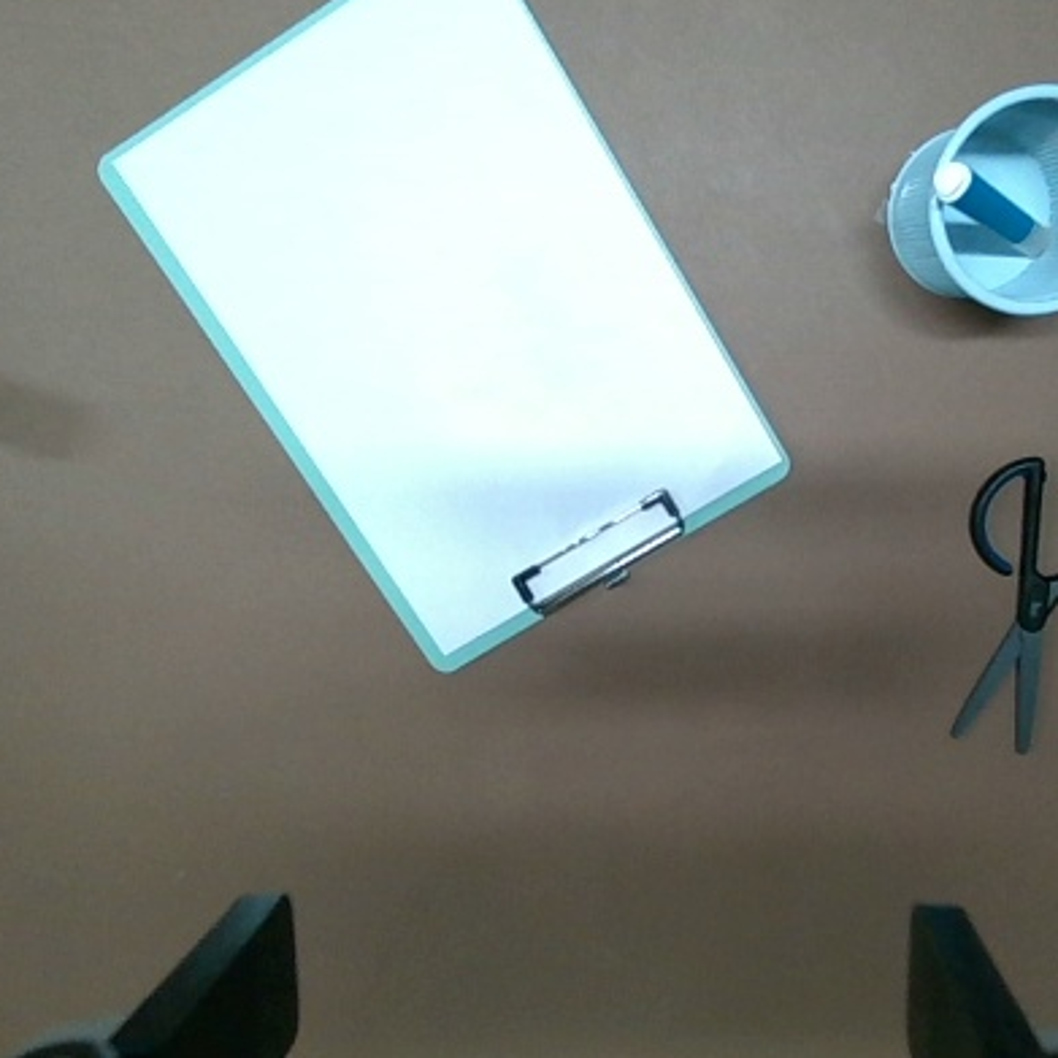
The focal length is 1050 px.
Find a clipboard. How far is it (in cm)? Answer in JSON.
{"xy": [393, 217], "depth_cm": 51.7}
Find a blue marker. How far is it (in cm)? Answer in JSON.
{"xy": [959, 185], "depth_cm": 41.3}
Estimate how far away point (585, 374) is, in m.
0.534
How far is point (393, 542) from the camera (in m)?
0.555
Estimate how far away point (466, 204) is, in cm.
51.6
